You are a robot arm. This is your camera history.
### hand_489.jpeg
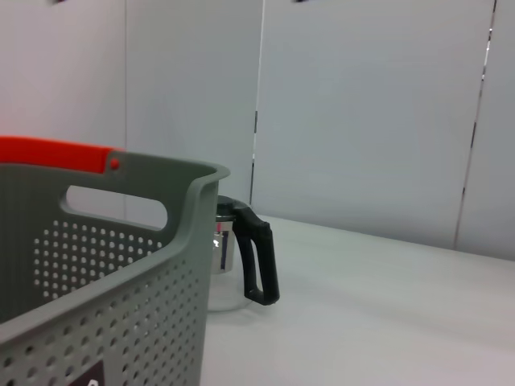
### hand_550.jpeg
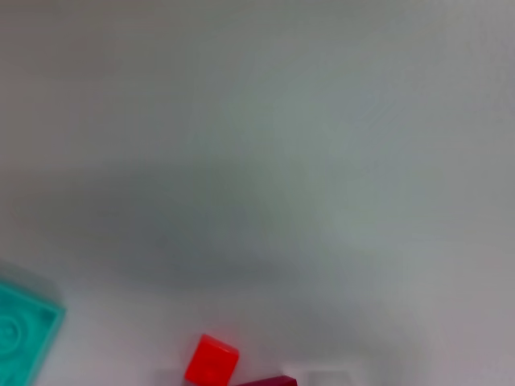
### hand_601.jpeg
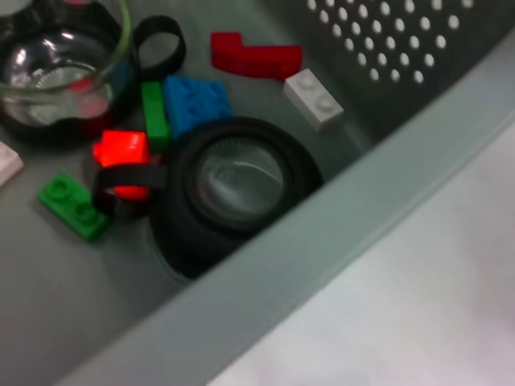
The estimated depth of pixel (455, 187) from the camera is 25.9cm.
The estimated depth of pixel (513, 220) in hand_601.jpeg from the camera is 25.4cm.
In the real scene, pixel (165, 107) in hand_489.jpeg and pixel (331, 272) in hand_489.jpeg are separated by 33.2cm, point to point.
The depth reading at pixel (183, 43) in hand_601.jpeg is 24.9cm.
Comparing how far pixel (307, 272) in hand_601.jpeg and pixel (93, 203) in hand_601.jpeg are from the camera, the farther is pixel (93, 203) in hand_601.jpeg.
